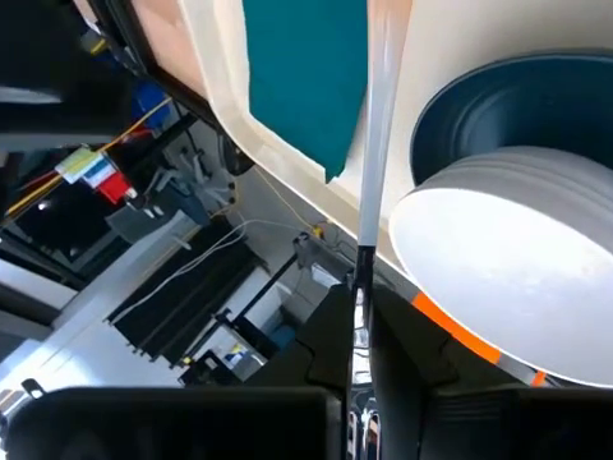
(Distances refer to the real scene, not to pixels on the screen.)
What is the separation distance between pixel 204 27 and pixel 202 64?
4.5 cm

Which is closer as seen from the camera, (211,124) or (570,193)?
(570,193)

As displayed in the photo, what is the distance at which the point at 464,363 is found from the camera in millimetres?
63

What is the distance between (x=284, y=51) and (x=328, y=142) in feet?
0.279

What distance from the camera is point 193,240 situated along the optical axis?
475.6cm

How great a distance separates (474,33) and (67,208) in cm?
424.6

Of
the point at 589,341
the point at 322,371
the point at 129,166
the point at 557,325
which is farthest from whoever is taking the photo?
the point at 129,166

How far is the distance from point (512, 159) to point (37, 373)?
194.50 inches

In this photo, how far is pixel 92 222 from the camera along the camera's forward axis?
4094mm

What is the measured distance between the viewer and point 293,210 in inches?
135.77

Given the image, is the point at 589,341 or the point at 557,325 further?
the point at 557,325

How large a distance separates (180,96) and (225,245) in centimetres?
426.9

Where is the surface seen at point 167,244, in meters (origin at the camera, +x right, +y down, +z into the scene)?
(-1.562, 0.167, 4.704)

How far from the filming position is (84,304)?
4.351m

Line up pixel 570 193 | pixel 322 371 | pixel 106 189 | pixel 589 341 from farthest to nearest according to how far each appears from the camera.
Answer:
pixel 106 189, pixel 589 341, pixel 570 193, pixel 322 371

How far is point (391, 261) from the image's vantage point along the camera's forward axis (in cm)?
43.2

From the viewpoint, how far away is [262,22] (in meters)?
0.316

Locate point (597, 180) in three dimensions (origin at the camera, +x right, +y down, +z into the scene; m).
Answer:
(0.122, -0.021, 0.168)

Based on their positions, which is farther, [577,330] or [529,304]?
[529,304]

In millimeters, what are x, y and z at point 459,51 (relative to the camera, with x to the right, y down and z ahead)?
(84, -98, 225)

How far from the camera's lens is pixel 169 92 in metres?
0.563

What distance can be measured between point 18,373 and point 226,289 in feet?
6.954

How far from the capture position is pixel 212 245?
4739 mm
